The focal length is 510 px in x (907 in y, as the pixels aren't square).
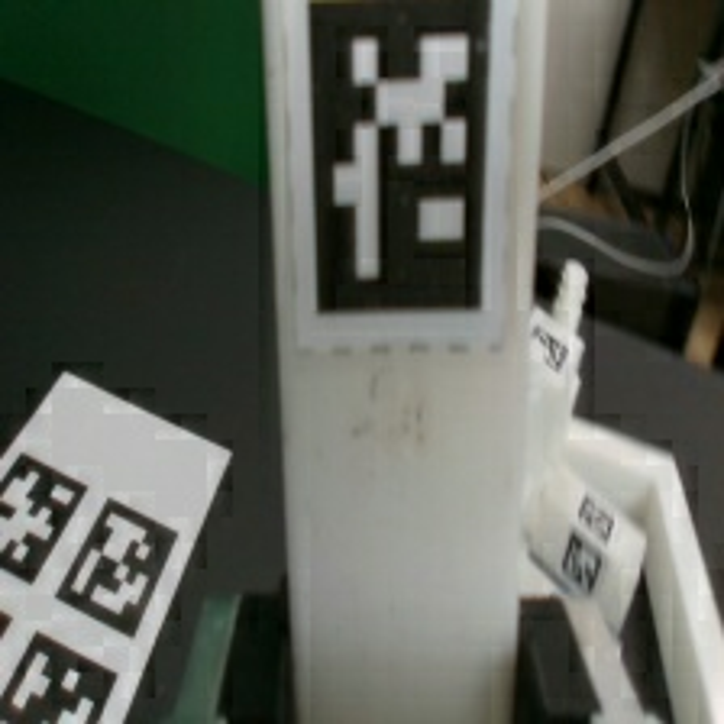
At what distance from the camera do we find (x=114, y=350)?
39.3 centimetres

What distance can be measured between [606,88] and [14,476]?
8.993 feet

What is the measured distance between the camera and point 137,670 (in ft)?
0.885

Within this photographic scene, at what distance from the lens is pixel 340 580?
0.073 metres

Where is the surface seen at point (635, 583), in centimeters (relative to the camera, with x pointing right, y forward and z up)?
(16.7, 32.0, -8.0)

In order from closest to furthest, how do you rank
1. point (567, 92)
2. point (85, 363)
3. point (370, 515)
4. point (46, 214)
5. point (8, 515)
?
point (370, 515), point (8, 515), point (85, 363), point (46, 214), point (567, 92)

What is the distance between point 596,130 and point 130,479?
270.7cm

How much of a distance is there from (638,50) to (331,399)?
268.9cm

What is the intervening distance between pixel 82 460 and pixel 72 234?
0.183 meters

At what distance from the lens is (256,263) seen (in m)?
0.486

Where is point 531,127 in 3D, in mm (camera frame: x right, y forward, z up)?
(20, 63, 16)

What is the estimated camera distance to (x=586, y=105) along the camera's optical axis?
2.591 m

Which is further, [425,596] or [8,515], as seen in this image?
[8,515]

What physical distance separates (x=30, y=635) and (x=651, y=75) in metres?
2.634

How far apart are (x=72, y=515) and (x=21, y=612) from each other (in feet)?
0.143

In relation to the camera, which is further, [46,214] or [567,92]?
[567,92]

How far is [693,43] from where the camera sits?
220.2 centimetres

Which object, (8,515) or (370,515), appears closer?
(370,515)

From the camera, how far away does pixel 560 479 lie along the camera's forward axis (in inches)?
13.67

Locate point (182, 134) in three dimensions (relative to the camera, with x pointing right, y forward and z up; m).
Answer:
(-0.215, 0.597, 0.146)

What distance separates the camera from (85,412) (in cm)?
35.6

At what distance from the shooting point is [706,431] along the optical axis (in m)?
0.453

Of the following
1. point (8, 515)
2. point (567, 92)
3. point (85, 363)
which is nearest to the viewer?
point (8, 515)
